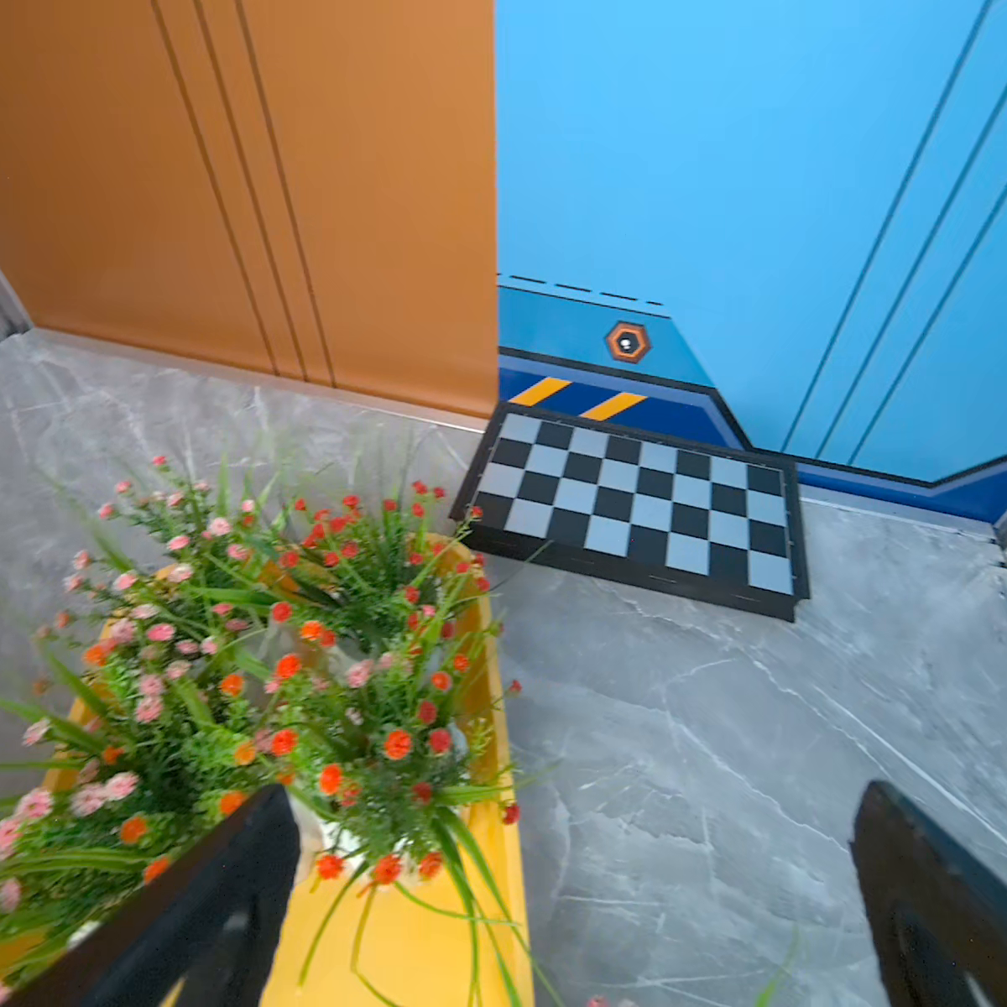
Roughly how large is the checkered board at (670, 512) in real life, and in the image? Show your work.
True size ≈ 31.2 cm
Edges: (471, 467), (801, 542)
Size in pixels = sqrt((801 - 471)^2 + (542 - 467)^2) = 338 px
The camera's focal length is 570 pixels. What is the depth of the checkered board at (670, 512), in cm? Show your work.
Distance = focal length * true size / size in pixels = 570 * 31.2 / 338 = 52.6 cm
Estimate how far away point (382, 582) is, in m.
0.32
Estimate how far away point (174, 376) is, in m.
0.64
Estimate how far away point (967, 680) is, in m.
0.48
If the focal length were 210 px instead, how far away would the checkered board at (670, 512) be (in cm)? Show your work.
Distance = focal length * true size / size in pixels = 210 * 31.2 / 338 = 19.4 cm
